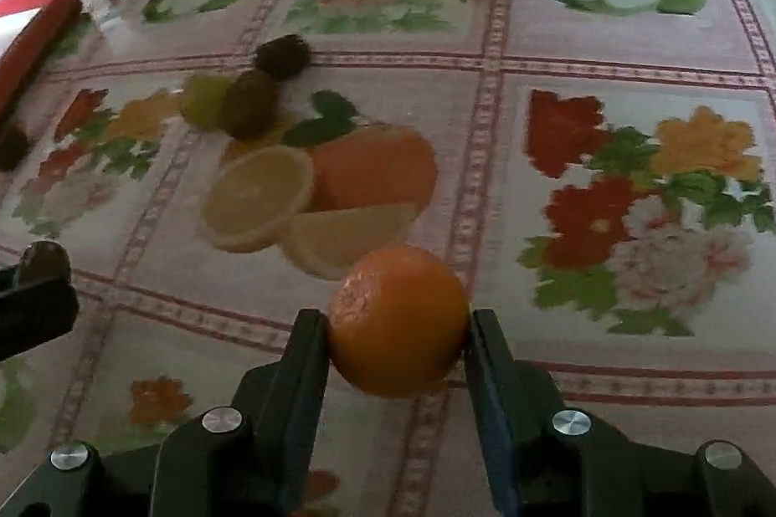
Judging by the image, how wide do you think the orange at 401,307 is? I'd put it at 3.0 centimeters.
Give an estimate of the distance between the orange at 401,307 and the flower-and-fruit patterned cloth at 717,179. Around 12.1 centimeters, point to point.
